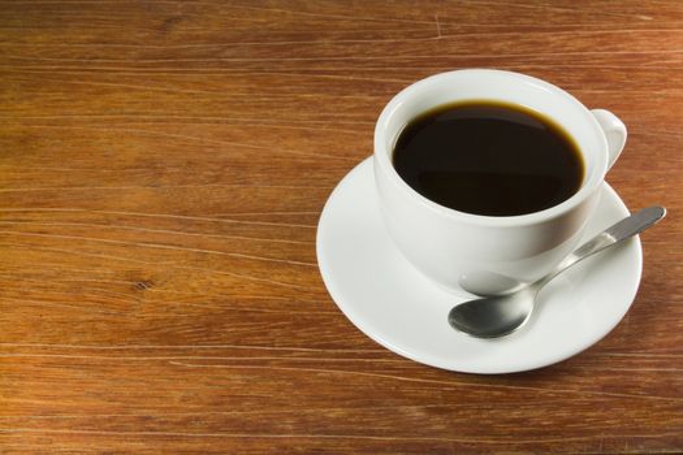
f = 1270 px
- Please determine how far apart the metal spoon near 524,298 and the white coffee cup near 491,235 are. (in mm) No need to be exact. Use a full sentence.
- The distance separating the metal spoon near 524,298 and the white coffee cup near 491,235 is roughly 49 millimeters.
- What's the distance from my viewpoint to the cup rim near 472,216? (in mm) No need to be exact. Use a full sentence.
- The camera depth at the cup rim near 472,216 is 518 millimeters.
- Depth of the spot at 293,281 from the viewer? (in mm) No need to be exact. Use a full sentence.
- The camera is separated from the spot at 293,281 by 590 millimeters.
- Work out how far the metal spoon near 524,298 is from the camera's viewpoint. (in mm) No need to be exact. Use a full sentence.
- Looking through the camera, the metal spoon near 524,298 is about 557 millimeters away.
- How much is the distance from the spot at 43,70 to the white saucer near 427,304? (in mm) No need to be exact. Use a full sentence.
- The straight-line distance between the spot at 43,70 and the white saucer near 427,304 is 283 millimeters.
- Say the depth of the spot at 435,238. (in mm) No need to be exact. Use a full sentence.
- The estimated depth of the spot at 435,238 from the camera is 532 millimeters.
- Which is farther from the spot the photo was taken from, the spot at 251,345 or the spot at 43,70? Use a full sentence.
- As for the spot at 251,345 and the spot at 43,70, the farther away is the spot at 43,70.
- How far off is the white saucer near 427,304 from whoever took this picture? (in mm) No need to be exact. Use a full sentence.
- From the look of it, the white saucer near 427,304 is 560 millimeters from the camera.
